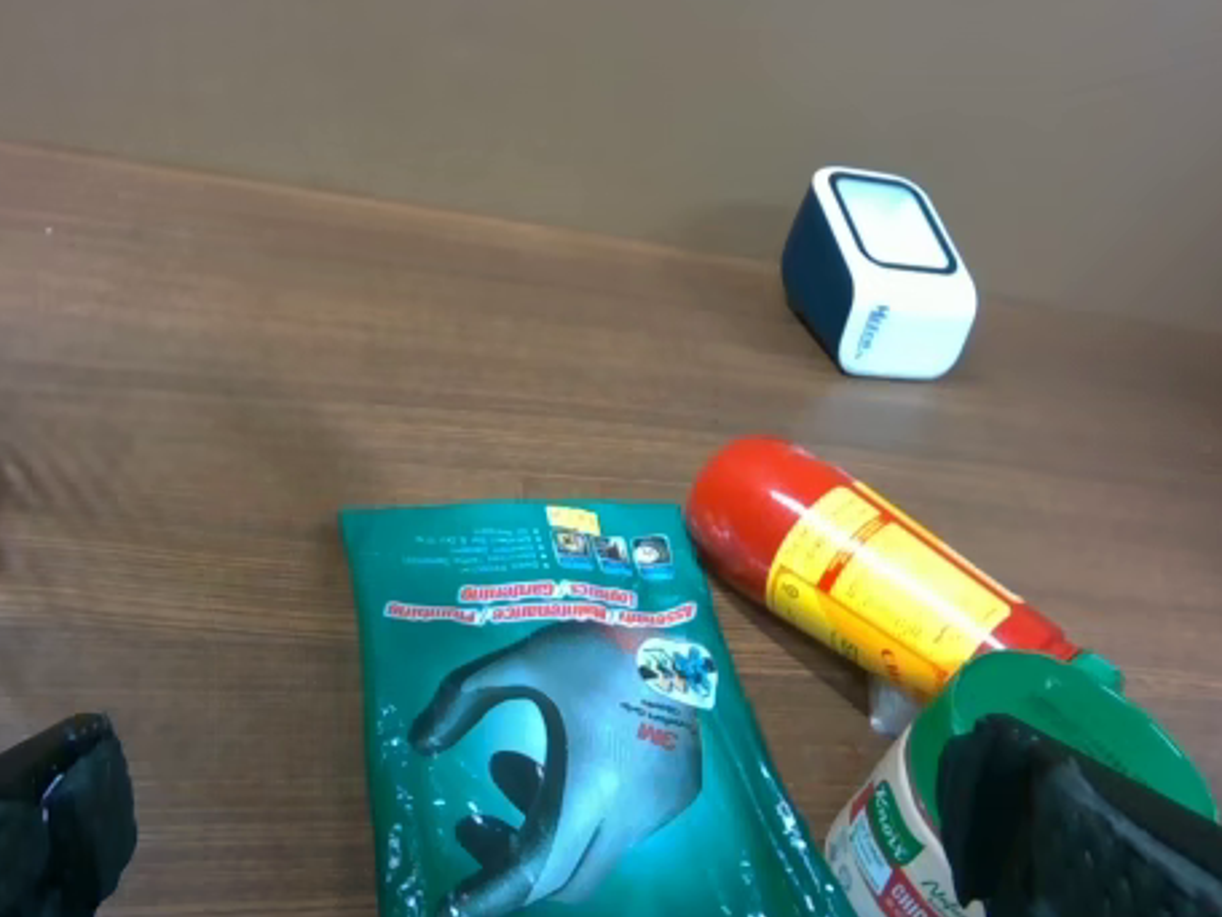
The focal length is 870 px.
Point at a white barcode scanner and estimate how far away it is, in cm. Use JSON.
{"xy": [877, 277], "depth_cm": 50.6}
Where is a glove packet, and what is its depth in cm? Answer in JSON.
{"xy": [580, 800], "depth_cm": 24.8}
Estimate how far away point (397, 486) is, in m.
0.368
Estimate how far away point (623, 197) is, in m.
0.609
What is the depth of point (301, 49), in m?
0.532
